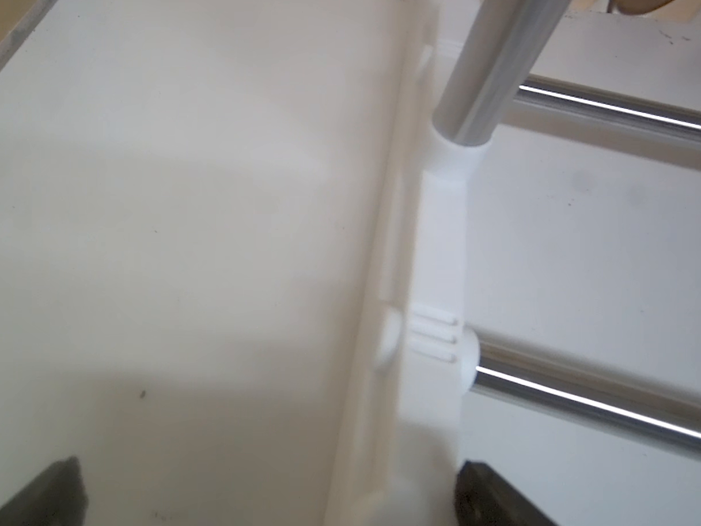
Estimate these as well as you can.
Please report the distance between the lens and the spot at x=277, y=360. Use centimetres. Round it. 15 centimetres
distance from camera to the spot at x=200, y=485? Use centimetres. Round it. 13 centimetres
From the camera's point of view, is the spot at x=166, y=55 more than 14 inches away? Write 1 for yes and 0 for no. 0
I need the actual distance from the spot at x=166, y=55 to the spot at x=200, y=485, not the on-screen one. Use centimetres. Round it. 25 centimetres
